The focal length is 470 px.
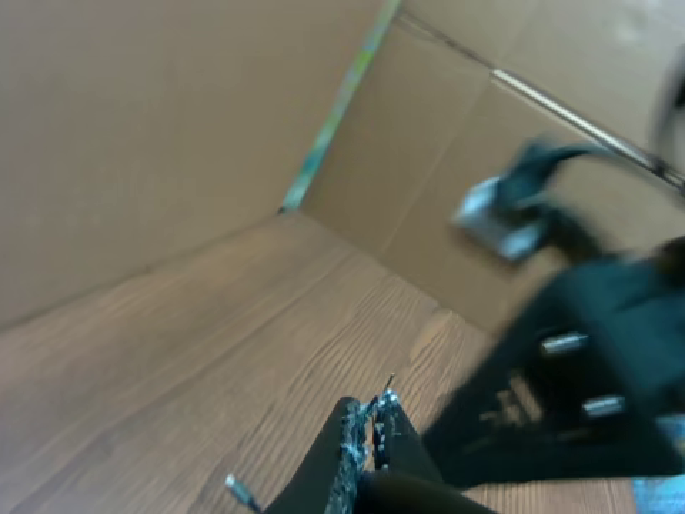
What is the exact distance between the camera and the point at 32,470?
395 mm

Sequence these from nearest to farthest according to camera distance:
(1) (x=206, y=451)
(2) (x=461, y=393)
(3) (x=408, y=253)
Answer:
(2) (x=461, y=393), (1) (x=206, y=451), (3) (x=408, y=253)

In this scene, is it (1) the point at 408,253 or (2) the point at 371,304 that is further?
(1) the point at 408,253

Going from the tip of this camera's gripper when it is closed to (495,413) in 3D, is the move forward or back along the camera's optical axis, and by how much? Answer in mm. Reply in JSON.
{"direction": "forward", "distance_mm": 55}

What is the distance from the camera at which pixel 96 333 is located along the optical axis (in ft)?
1.754

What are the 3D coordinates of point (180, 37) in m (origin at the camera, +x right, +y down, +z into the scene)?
(-0.160, -0.218, 0.471)

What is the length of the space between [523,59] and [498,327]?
1.701ft

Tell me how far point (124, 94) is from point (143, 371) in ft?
0.940

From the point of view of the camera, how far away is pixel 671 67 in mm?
706

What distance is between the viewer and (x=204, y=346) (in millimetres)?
587

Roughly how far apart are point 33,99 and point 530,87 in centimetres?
73.1

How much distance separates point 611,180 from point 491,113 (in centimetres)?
24.5

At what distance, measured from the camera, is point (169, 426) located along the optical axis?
18.81 inches

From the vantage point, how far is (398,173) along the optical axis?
0.937 meters

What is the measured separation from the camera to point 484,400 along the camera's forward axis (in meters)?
0.151

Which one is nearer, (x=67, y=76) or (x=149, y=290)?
(x=67, y=76)

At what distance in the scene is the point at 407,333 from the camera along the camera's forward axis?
81.9 centimetres

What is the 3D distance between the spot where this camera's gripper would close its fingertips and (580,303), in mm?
86

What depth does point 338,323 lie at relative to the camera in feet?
2.471

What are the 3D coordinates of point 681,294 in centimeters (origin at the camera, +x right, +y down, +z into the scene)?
(12.9, 1.4, 16.7)

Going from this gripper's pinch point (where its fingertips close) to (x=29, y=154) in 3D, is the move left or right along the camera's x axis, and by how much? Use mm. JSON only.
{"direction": "left", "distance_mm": 268}

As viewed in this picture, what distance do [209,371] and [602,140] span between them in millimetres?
731

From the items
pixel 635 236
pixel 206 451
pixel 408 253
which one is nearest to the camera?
pixel 206 451

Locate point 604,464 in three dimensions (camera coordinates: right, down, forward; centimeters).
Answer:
(7.8, 6.2, 13.2)

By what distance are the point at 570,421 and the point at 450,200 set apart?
31.51 inches

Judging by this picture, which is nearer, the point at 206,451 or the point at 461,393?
the point at 461,393

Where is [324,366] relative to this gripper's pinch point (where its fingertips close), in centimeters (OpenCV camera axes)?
(-3.0, 11.9, 55.8)
